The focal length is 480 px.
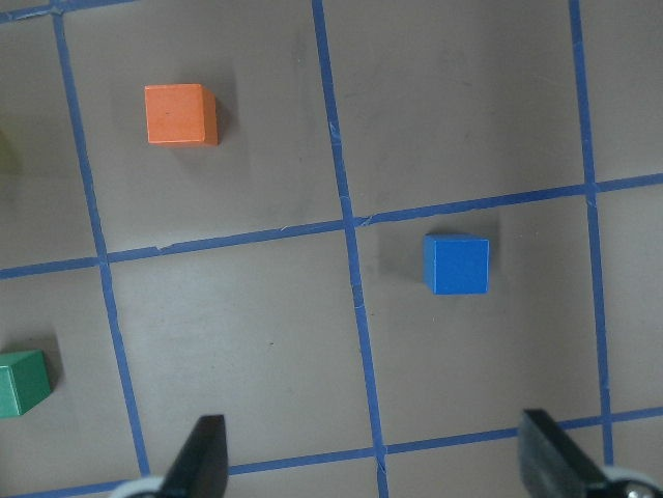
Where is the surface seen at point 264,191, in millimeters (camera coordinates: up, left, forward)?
(55, 66, 464)

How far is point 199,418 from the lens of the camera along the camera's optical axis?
49.3 cm

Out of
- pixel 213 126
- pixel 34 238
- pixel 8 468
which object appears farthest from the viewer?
pixel 8 468

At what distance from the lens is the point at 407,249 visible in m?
0.47

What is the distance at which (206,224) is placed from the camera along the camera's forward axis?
0.47 metres

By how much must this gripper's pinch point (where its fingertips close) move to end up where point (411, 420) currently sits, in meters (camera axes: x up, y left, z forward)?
(-0.118, -0.068, 0.333)

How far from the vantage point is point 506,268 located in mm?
473

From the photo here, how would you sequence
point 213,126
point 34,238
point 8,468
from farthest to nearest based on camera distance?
point 8,468, point 34,238, point 213,126

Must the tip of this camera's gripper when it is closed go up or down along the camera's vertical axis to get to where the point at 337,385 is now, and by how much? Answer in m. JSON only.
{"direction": "down", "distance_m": 0.080}

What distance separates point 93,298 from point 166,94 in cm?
21.5

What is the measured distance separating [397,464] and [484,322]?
0.17 metres

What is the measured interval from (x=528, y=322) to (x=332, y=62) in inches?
12.45

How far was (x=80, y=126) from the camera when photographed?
457mm

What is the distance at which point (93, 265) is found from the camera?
0.47 metres

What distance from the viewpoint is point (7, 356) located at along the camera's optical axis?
1.540 ft

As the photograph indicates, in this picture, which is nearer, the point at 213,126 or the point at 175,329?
the point at 213,126

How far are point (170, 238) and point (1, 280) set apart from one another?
17.5cm

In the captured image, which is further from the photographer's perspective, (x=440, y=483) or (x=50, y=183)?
(x=440, y=483)

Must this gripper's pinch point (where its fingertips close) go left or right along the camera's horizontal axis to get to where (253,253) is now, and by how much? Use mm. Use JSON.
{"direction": "left", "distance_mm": 90}

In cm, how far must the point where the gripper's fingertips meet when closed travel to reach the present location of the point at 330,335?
32.4

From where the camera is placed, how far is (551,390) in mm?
489

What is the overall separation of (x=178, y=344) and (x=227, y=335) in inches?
1.97

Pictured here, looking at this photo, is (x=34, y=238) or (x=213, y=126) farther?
(x=34, y=238)

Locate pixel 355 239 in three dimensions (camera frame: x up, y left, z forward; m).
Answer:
(0.010, -0.022, 0.470)

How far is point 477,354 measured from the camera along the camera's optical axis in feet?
1.59

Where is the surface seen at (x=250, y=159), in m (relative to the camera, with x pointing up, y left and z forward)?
(0.086, 0.080, 0.460)

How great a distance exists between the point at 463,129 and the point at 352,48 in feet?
0.42
